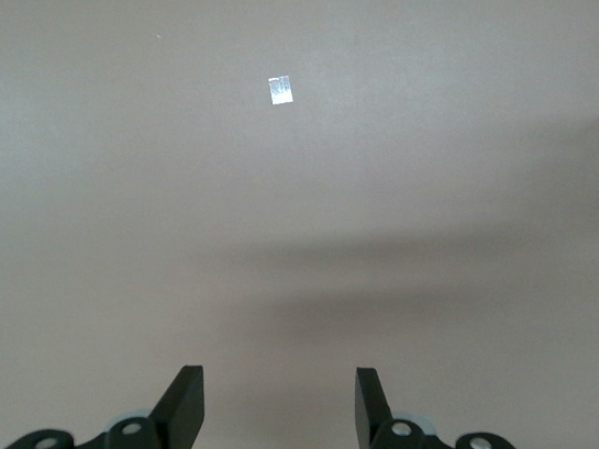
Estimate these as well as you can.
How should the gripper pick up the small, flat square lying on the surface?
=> Pinch it gently by opposite edges.
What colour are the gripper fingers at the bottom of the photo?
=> The gripper fingers are black.
How much distance separates the camera from the surface at [50, 363] (inches)?
=> 23.7 inches
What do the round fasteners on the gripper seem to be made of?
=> Silvery metal.
Need depth of the small pale tag at [279, 89] from the camera. In inches, please.
=> 19.6 inches
How far off is the surface at [332, 70] from whoever took this picture (inches)?
=> 19.2 inches
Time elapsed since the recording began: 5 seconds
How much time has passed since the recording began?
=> 5 seconds have passed since the recording began.
